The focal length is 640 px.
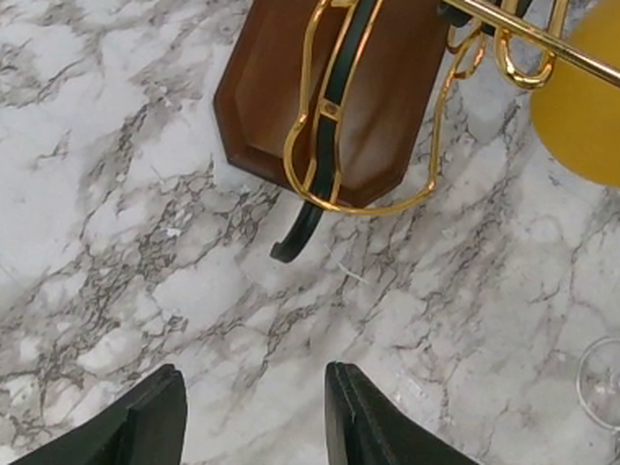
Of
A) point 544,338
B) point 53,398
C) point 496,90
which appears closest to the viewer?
point 53,398

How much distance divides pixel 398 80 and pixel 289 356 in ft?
0.672

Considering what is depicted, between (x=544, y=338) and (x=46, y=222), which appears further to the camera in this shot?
(x=544, y=338)

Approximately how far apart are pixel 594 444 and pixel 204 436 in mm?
282

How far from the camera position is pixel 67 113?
40.5 cm

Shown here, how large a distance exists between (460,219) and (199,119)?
0.195 metres

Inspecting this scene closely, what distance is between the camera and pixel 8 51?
0.404 m

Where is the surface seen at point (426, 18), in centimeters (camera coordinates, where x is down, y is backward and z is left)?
(-15.0, -47.3, -8.2)

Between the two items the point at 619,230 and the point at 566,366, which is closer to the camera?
the point at 566,366

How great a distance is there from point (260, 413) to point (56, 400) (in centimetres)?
12.4

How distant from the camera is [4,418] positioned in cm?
35.5

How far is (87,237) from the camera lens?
1.283 ft

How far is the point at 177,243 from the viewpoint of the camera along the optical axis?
0.405 metres

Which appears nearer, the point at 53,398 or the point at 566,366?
the point at 53,398

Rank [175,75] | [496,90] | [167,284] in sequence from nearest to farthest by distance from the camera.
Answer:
[167,284] < [175,75] < [496,90]

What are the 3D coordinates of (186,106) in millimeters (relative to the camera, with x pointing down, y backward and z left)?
(-82, -427, 81)

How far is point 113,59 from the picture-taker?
421 mm

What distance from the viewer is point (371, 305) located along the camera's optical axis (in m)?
0.432

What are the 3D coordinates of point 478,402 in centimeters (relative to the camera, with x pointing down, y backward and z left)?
(11.7, -43.8, -11.7)

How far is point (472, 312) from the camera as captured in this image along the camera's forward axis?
451 mm

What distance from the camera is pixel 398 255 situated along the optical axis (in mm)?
445

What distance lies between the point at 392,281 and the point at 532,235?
0.387 ft

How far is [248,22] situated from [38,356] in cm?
25.9
